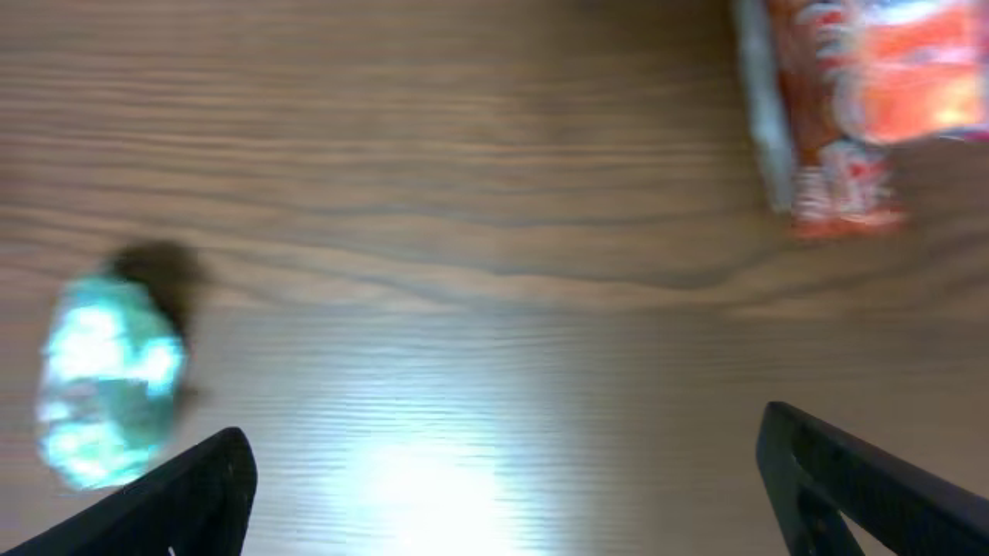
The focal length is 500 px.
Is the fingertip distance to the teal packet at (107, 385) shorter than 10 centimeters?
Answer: No.
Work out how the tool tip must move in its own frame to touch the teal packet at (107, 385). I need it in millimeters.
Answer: Left: 193 millimeters, then down: 82 millimeters, then forward: 131 millimeters.
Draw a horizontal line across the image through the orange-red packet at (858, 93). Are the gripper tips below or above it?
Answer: Below.
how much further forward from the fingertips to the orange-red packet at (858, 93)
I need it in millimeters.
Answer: About 159 millimeters.
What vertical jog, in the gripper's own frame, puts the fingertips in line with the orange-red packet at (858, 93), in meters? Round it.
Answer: Up: 0.05 meters.
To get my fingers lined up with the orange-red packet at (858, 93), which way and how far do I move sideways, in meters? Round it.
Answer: Right: 0.16 meters.
